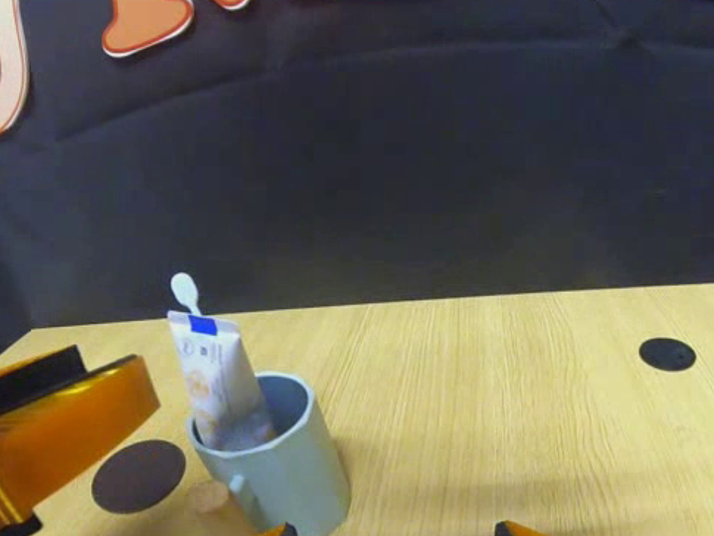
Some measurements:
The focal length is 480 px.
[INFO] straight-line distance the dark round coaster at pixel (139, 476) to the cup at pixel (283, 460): 209 mm
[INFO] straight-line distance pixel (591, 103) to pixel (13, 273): 845 mm
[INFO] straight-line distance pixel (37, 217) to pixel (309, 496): 613 mm
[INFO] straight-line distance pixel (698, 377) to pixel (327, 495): 322 mm
